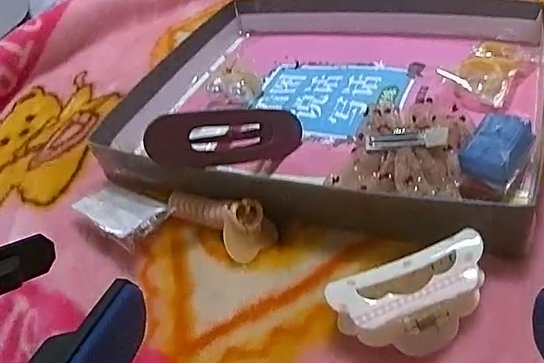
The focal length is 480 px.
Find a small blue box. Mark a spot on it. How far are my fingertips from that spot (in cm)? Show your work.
Where the fingertips would meet: at (344, 288), depth ≈ 12.9 cm
Small blue box: at (501, 142), depth ≈ 25.9 cm
Ahead = object depth - fingertip depth = 25.9 - 12.9 = 13.0 cm
Right of the fingertips ≈ 8.9 cm
Down from the fingertips ≈ -4.4 cm
Distance = √(ahead² + right² + down²) = √(13.0² + 8.9² + (-4.4)²) = 16.4 cm
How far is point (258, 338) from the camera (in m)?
0.229
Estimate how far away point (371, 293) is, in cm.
21.2
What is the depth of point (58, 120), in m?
0.449
